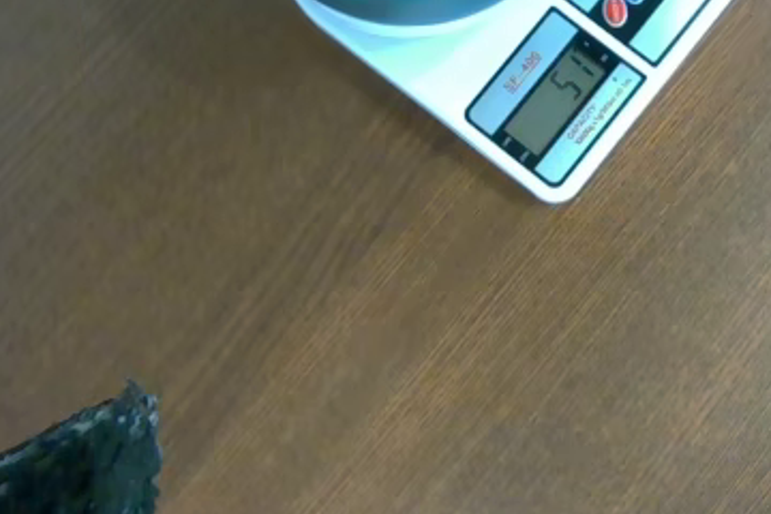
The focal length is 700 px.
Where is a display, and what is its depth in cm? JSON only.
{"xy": [577, 76], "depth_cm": 32.2}
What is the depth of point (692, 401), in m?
0.304
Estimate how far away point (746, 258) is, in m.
0.314
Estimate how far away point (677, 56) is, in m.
0.322
